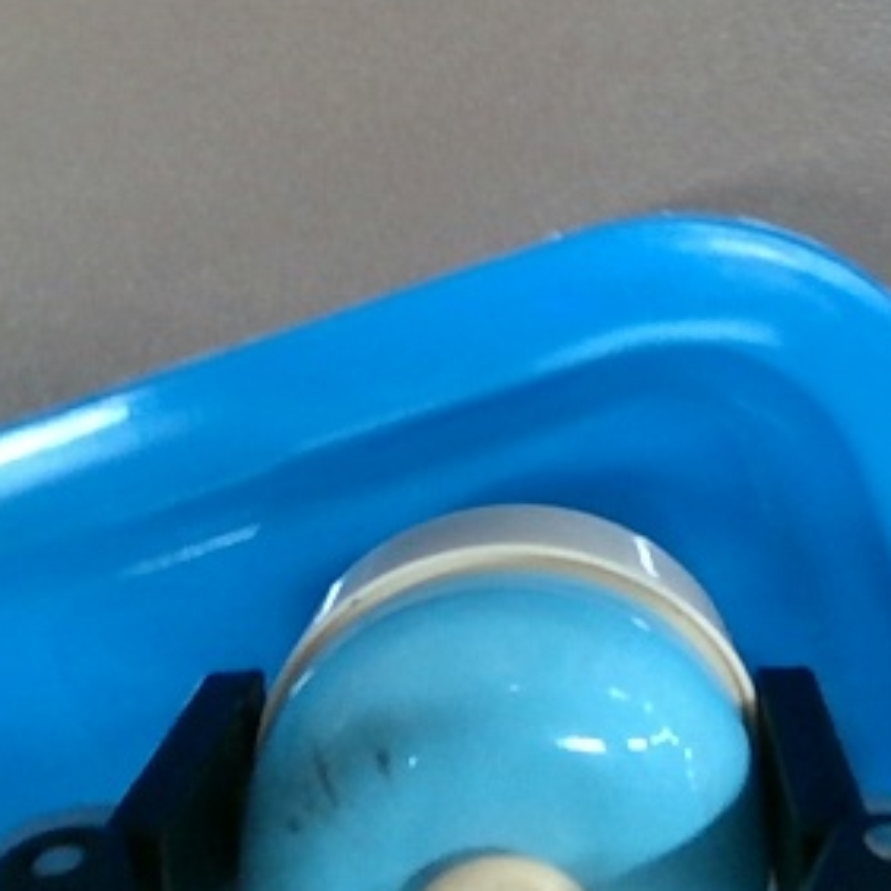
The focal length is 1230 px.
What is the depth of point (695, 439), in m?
0.157
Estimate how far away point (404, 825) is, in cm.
11.7
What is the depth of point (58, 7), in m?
0.168
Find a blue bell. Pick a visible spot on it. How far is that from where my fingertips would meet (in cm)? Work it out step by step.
Where the fingertips would meet: pixel (506, 721), depth: about 16.4 cm
Blue bell: pixel (512, 778), depth: about 11.8 cm
Forward = object depth - fingertip depth = 11.8 - 16.4 = -4.6 cm
Right of the fingertips: about 0.4 cm
Down from the fingertips: about -1.1 cm
Straight-line distance = sqrt(forward^2 + right^2 + down^2) = sqrt((-4.6)^2 + 0.4^2 + (-1.1)^2) = 4.7 cm
